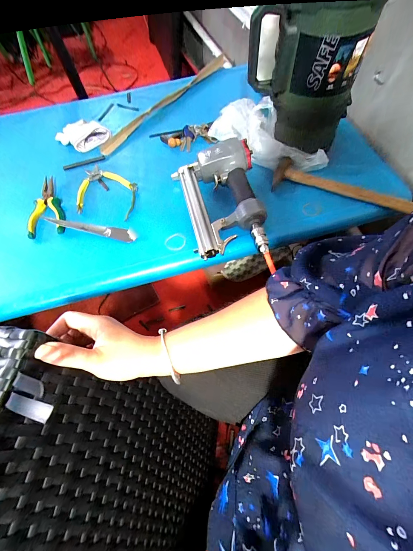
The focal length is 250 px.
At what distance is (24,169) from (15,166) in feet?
0.074

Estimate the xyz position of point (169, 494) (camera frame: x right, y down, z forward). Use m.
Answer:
(-0.069, 0.408, 0.466)

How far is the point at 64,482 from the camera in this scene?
25.4cm

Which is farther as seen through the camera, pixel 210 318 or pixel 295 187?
pixel 295 187

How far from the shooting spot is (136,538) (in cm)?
36.6

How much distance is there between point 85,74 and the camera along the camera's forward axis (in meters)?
1.899

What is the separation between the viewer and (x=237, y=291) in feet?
3.445

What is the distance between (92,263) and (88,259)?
0.013 metres

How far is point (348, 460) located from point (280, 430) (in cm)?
15.5

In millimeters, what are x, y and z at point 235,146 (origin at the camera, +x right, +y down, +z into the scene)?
(58, -259, 502)

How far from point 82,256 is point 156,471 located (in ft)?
1.309

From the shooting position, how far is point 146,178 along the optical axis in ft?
1.878

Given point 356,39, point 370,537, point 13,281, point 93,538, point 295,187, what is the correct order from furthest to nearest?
point 295,187, point 13,281, point 356,39, point 93,538, point 370,537

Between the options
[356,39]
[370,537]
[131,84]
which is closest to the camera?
[370,537]

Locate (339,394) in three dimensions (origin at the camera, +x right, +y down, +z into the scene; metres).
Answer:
(0.105, 0.093, 0.196)

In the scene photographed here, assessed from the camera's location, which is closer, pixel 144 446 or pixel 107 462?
pixel 107 462

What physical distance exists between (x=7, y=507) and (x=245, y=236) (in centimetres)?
45.3

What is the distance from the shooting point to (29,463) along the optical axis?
22.4 cm

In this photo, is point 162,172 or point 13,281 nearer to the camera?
point 13,281

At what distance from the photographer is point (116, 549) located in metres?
0.323

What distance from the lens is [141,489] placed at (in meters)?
0.381

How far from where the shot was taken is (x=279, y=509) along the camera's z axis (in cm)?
28.7

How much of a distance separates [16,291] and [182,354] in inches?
14.04
